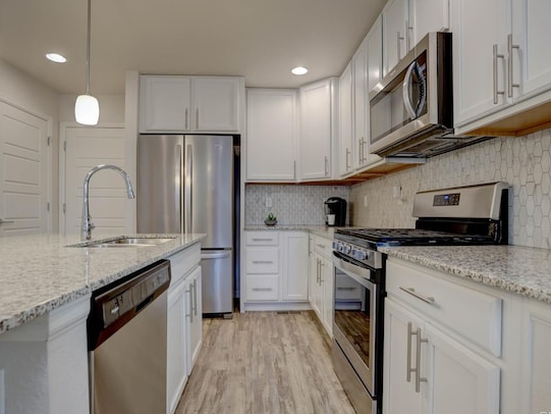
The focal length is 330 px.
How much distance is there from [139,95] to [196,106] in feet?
1.90

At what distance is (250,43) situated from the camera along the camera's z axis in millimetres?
2779

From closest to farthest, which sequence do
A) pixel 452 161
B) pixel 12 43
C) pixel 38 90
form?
pixel 452 161 → pixel 12 43 → pixel 38 90

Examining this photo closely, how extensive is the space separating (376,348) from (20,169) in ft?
12.9

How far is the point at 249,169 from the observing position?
363 centimetres

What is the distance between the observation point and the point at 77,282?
73 centimetres

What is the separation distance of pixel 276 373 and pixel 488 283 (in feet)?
5.49

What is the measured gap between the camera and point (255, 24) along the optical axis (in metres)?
2.50

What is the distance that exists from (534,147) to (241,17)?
202 centimetres

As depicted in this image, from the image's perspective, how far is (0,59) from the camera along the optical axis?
3.20 m

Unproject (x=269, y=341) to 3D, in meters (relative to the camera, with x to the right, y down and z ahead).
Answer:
(-0.05, 1.08, 2.69)

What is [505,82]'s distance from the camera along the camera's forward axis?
1.15 m

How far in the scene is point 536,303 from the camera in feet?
2.32

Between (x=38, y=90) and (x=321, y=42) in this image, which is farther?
(x=38, y=90)

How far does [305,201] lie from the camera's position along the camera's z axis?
3960 mm

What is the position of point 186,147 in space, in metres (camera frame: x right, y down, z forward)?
(-0.89, -0.60, 3.33)

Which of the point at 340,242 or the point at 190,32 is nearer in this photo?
the point at 340,242

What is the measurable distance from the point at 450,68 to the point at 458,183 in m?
0.69

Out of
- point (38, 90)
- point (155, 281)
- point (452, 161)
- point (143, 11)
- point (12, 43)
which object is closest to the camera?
point (155, 281)

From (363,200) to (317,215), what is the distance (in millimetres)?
654

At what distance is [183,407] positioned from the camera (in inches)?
69.8

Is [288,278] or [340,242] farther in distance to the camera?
[288,278]

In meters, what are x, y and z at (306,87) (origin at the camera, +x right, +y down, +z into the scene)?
(0.33, -1.30, 3.61)
